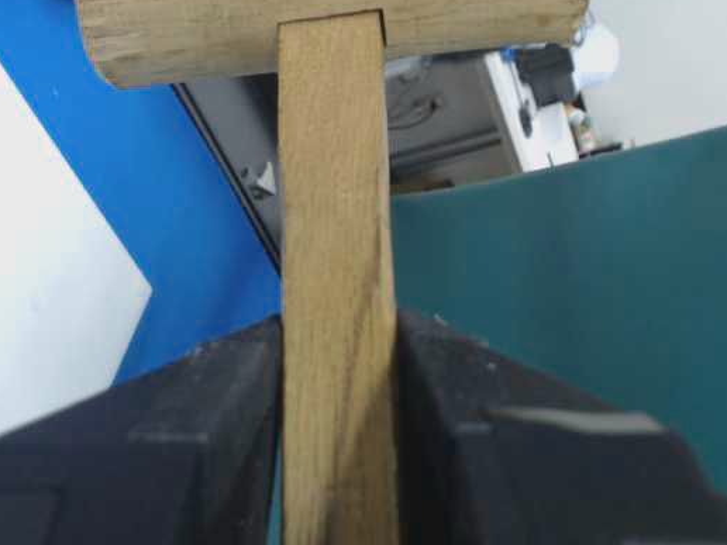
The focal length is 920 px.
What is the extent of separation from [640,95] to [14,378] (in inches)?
80.95

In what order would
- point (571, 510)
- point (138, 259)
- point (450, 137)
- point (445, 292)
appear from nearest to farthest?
point (571, 510) < point (138, 259) < point (445, 292) < point (450, 137)

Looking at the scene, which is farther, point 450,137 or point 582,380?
point 450,137

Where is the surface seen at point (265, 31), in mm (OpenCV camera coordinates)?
(-17, -41, 157)

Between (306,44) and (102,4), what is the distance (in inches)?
1.39

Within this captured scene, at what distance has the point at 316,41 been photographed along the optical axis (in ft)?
0.51

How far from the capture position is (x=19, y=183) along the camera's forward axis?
436mm

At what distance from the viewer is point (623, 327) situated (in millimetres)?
599

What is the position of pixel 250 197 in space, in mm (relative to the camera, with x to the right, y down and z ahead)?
(-80, -53, 647)

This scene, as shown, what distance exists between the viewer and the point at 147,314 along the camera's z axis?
518 millimetres

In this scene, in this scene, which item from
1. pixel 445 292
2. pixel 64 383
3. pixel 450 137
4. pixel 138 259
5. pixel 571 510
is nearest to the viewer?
pixel 571 510

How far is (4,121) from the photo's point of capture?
437 mm

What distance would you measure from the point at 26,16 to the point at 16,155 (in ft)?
0.28

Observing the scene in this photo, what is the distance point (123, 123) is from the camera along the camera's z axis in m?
0.54

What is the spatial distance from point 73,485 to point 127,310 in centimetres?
43.6

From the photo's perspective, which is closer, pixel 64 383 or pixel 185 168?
pixel 64 383

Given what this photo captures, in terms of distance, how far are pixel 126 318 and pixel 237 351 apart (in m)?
0.40

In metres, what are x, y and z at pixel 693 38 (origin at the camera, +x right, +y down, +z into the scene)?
(0.755, -0.534, 2.113)

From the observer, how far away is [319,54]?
153 millimetres

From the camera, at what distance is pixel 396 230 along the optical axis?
2.396 ft

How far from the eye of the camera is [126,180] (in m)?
0.53

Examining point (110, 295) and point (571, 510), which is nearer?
point (571, 510)

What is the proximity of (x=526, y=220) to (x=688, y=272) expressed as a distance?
0.13m
